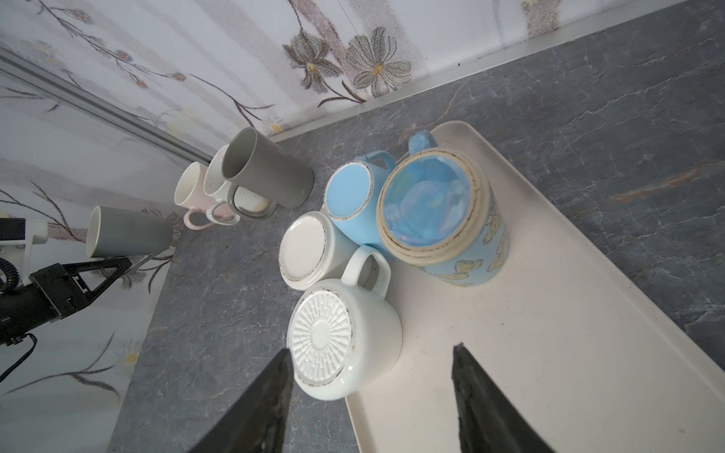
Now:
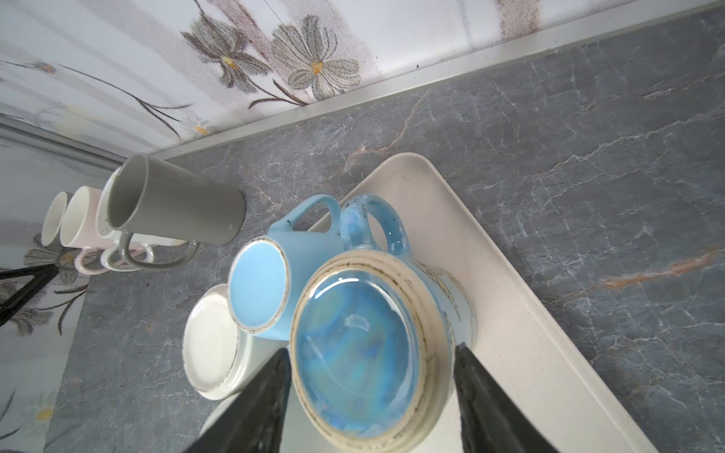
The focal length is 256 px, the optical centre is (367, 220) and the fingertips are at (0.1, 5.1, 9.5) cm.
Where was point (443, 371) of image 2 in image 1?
[485, 197]
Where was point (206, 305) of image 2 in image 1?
[300, 222]
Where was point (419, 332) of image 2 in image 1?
[470, 177]
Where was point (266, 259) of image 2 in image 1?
[354, 173]
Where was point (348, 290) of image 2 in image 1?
[420, 168]
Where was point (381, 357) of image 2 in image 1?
[444, 197]
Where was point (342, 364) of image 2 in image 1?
[416, 210]
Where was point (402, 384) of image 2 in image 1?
[459, 208]
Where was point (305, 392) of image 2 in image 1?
[390, 233]
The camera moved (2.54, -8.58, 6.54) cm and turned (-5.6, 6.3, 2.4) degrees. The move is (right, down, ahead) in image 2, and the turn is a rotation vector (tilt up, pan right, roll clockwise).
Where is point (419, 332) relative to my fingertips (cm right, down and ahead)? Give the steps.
Same point in image 1: (470, 177)
Lens distortion: small
Corrected for the turn = (470, 177) rotated by (5.6, -6.3, -2.4) degrees = (438, 149)
Parallax in y = 149 - 332 = -183 px
Pixels from centre = 149 - 220 = -71 px
Depth = (focal length · move down - pixels from centre · move ahead) / parallax = (256 · (-8.58) - (-71) · 6.54) / (-183) = (-2196.48 - (-464.34)) / (-183) = -1732.14 / (-183) = 9.5 cm
Right of the camera ≈ 1.9 cm
Down from the camera ≈ 3.9 cm
From the fingertips = (right, down, depth) - fingertips = (1.9, 3.9, 9.5) - (0.1, 5.1, 9.5) = (1.8, -1.2, 0.0) cm
If I closed now, would that point be between the fingertips? maybe
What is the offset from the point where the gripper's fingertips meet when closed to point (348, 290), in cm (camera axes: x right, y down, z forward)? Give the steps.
Same point in image 1: (420, 168)
Lens distortion: small
Corrected for the turn = (420, 168) rotated by (5.6, -6.3, -2.4) degrees = (389, 141)
Parallax in y = 141 - 290 = -149 px
Pixels from centre = 141 - 220 = -79 px
Depth = (focal length · move down - pixels from centre · move ahead) / parallax = (256 · (-8.58) - (-79) · 6.54) / (-149) = (-2196.48 - (-516.66)) / (-149) = -1679.82 / (-149) = 11.3 cm
Right of the camera ≈ -0.9 cm
Down from the camera ≈ 2.9 cm
From the fingertips = (right, down, depth) - fingertips = (-0.9, 2.9, 11.3) - (0.1, 5.1, 9.5) = (-1.0, -2.2, 1.8) cm
If I closed now, would that point be between the fingertips? no
